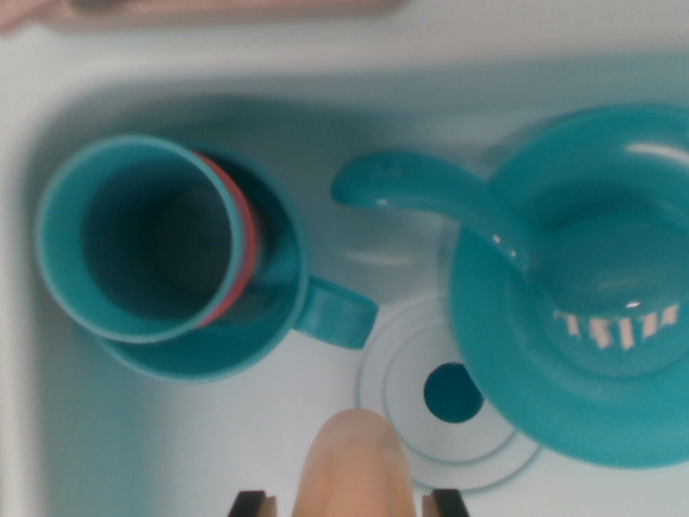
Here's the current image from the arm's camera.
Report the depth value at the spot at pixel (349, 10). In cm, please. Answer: 15.0 cm
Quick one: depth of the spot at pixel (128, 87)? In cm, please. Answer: 16.7 cm
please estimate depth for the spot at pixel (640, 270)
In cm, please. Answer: 18.7 cm
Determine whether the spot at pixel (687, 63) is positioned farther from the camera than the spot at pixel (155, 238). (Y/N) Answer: N
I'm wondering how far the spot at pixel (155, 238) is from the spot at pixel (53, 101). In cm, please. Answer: 5.1 cm
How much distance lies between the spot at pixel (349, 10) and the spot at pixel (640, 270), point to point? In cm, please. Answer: 9.7 cm
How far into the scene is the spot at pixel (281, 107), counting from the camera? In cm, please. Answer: 19.0 cm
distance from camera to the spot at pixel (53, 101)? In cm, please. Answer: 16.3 cm
